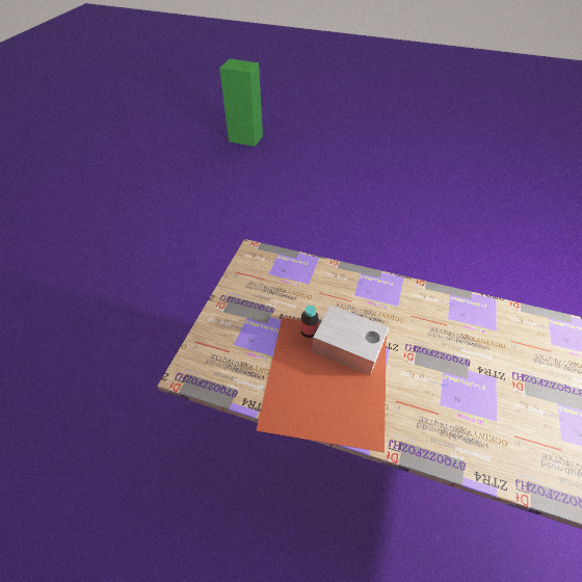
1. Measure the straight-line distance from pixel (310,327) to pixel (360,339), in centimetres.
14.4
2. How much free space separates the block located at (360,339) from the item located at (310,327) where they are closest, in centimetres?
1.2
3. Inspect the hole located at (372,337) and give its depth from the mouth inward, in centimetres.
2.5
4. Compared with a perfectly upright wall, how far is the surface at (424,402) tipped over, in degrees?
90
